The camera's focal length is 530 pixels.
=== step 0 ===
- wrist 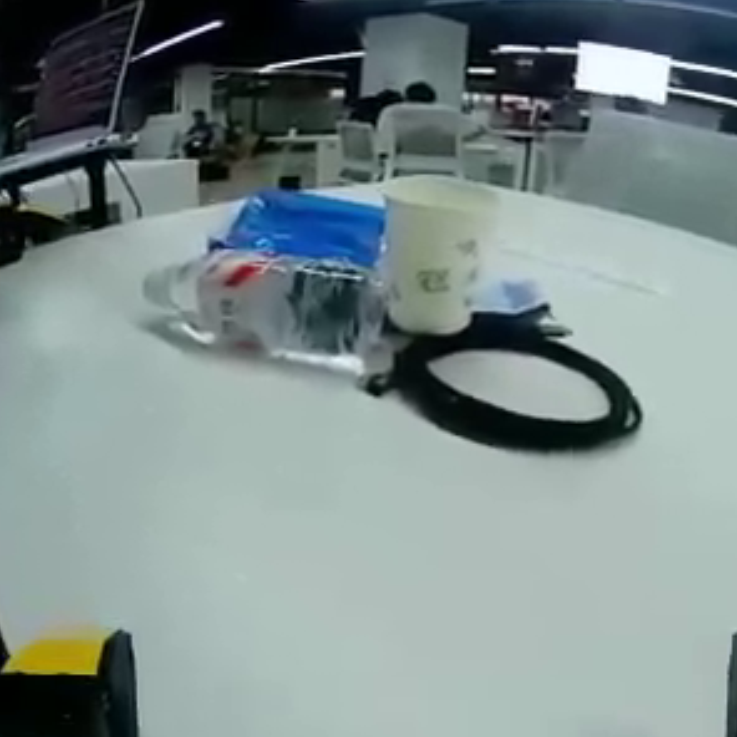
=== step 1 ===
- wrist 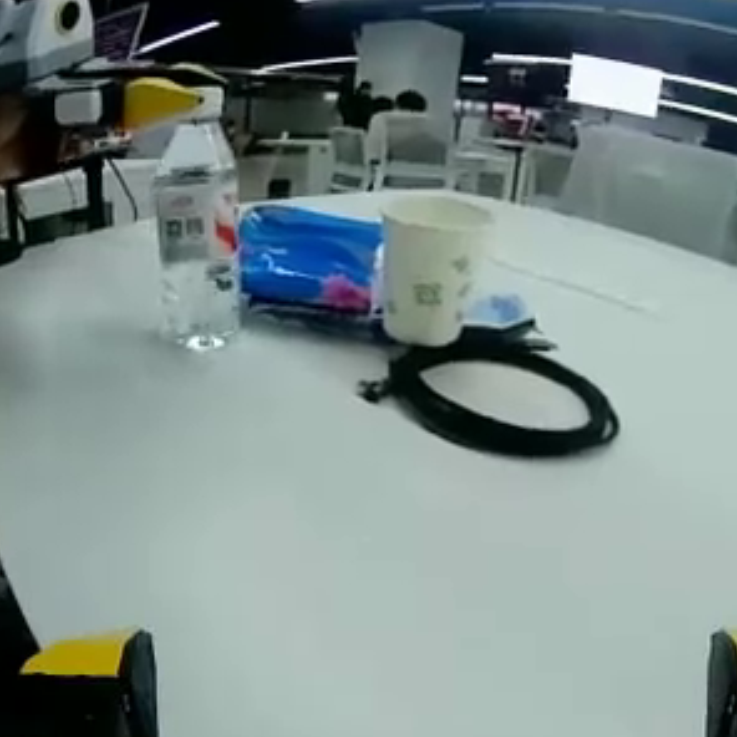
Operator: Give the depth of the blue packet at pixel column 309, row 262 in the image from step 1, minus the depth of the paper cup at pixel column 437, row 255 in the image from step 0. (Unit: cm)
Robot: 9.5 cm.
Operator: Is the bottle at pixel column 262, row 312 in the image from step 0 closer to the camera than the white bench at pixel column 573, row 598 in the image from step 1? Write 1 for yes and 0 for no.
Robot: 0
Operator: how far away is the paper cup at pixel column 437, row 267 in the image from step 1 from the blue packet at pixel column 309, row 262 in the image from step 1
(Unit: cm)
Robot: 12.2 cm.
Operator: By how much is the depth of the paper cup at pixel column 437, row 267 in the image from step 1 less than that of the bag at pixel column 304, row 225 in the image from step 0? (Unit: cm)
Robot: 7.4 cm.
